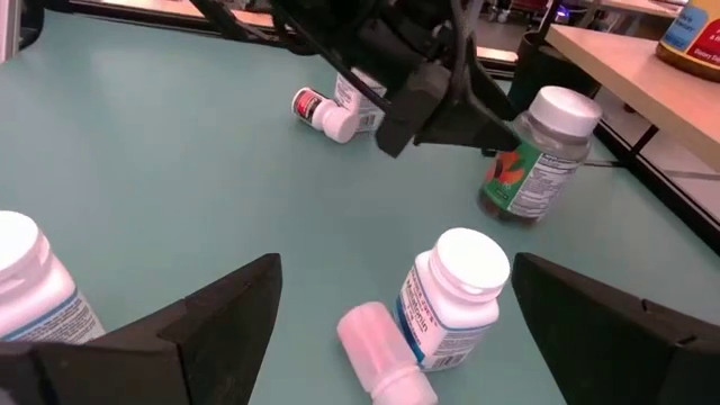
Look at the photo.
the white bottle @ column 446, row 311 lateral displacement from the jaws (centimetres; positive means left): -3.2
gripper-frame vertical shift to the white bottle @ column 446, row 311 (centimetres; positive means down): 5.9
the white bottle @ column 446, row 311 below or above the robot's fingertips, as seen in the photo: below
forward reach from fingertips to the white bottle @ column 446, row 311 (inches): 2.2
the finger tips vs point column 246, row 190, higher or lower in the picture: lower
